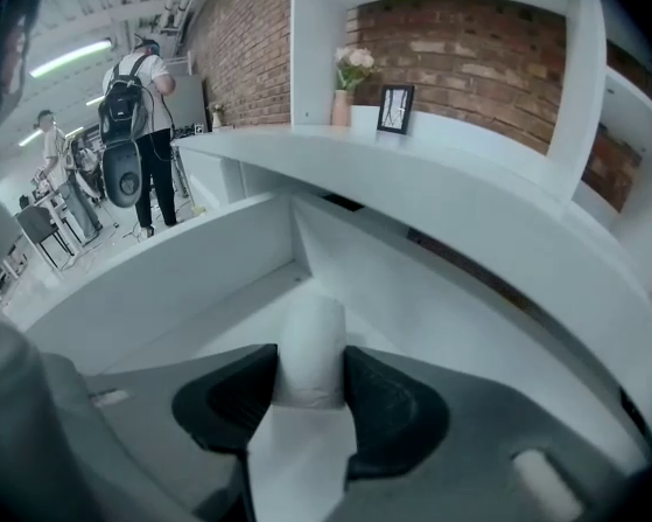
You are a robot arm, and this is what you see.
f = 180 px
What's the depth to the surface at x=313, y=374?
around 85 mm

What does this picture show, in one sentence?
It shows a gripper with dark fingers around a white cylinder at an open white drawer, in a room with a brick wall and two people in the background.

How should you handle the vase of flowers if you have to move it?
Grip the vase gently around its body and keep it upright.

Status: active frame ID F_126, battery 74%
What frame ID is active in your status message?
The active frame ID is F_126.

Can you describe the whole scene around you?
My dark gripper fingers are around a white cylindrical object, with an open white drawer in front of me. Above it is a white surface with shelving, a vase of flowers and a framed picture against a brick wall. Two people are standing in the background on the left, near a table and chairs.

Report the depth value at the small white roll located at x=310, y=336.
around 96 mm

